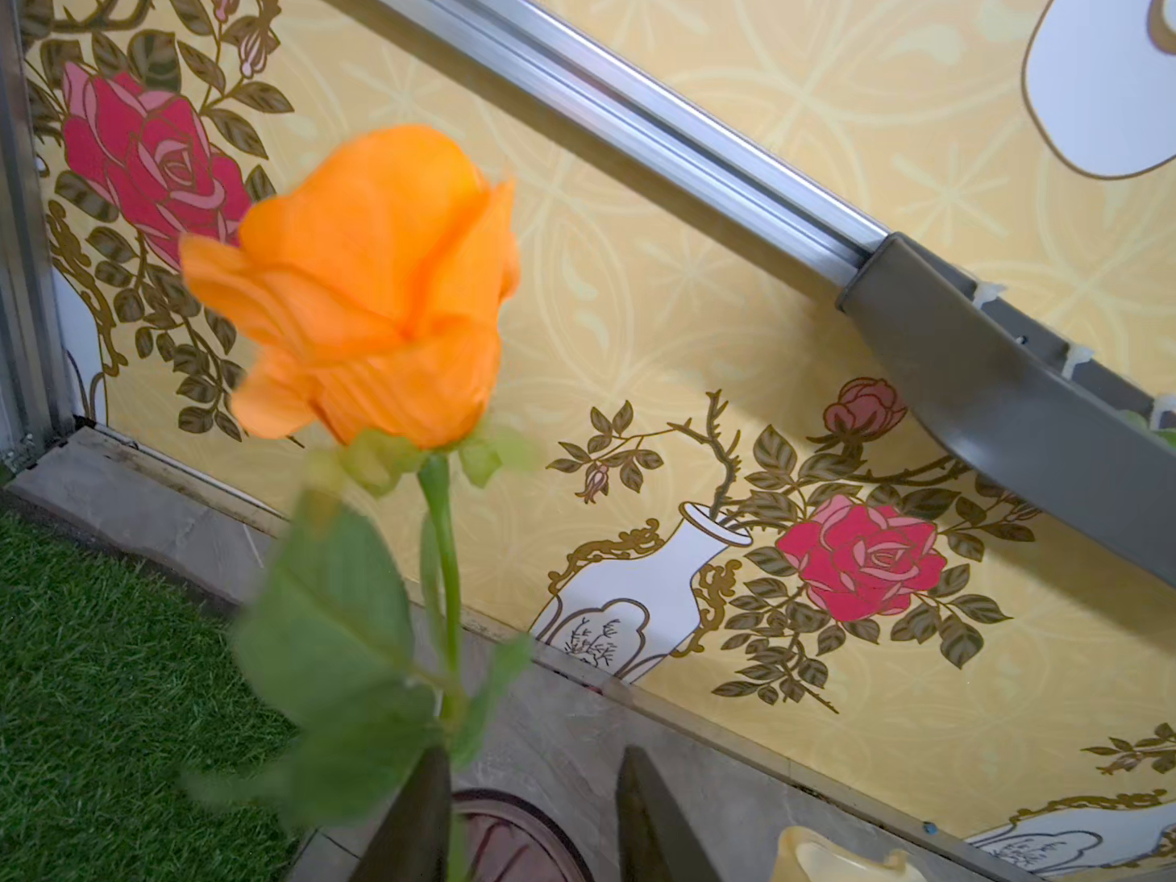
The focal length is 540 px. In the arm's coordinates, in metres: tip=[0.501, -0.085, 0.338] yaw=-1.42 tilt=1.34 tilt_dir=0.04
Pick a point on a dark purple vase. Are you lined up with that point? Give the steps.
Dark purple vase: at (527, 879)
Going straight down, the gripper lands: below the image
Error right in the image ≈ 0.059 m
Error up in the image ≈ 0.018 m
Image right, in the arm's axes = (cos(yaw), sin(yaw)) = (cos(-1.42), sin(-1.42)) = (0.150, -0.989)
Image up, in the arm's axes = (-sin(yaw), cos(yaw)) = (0.989, 0.150)
Move = error right · image right + error up · image up = 0.059 · (0.150, -0.989) + 0.018 · (0.989, 0.150) = (0.027, -0.056) m
New position = tip + move = (0.501, -0.085) + (0.027, -0.056) = (0.528, -0.141) m
Length of the move = √(0.027² + (-0.056)²) = 0.062 m
Lined up (within 0.02 m)? 0.062 ≥ 0.02, so no
